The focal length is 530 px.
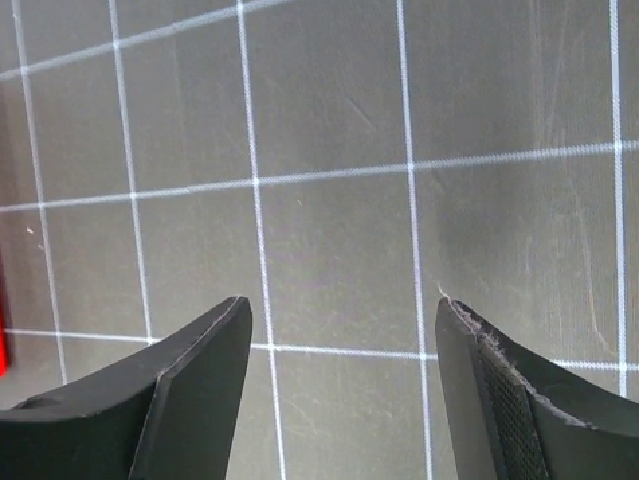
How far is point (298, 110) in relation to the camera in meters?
0.321

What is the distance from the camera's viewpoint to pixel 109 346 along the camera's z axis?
0.425 meters

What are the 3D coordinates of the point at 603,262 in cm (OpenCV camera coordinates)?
(14.1, 1.1, 25.1)

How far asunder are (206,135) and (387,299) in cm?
16.3

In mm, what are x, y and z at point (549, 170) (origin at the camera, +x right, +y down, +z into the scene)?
(116, -35, 258)

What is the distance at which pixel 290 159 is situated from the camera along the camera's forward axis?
0.328 meters

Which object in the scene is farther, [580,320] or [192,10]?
[192,10]

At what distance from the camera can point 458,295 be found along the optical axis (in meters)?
0.287

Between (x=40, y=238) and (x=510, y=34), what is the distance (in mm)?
392

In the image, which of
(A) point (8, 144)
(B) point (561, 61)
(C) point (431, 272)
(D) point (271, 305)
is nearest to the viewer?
(B) point (561, 61)

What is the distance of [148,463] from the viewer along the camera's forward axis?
0.253ft

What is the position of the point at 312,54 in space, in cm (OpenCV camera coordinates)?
(-0.4, -11.0, 31.3)

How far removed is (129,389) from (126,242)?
34.2 cm

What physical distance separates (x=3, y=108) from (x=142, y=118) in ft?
0.516

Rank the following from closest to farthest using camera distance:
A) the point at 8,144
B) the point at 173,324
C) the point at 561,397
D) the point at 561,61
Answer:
the point at 561,397 → the point at 561,61 → the point at 173,324 → the point at 8,144

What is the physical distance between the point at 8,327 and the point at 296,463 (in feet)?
0.992

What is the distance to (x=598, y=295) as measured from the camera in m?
0.253

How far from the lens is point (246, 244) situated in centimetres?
35.1

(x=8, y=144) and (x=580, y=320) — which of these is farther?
(x=8, y=144)

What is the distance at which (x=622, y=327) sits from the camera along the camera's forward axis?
250 millimetres

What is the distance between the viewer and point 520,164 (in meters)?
0.265

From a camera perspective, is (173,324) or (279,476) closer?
(279,476)

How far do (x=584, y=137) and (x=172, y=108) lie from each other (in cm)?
26.2
